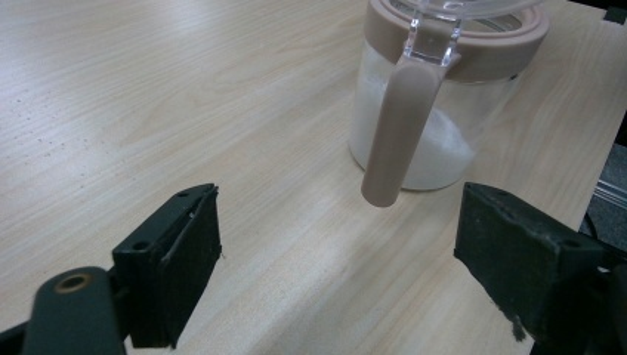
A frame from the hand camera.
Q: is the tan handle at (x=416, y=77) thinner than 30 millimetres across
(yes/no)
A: Yes
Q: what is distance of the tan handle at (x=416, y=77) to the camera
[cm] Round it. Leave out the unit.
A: 11
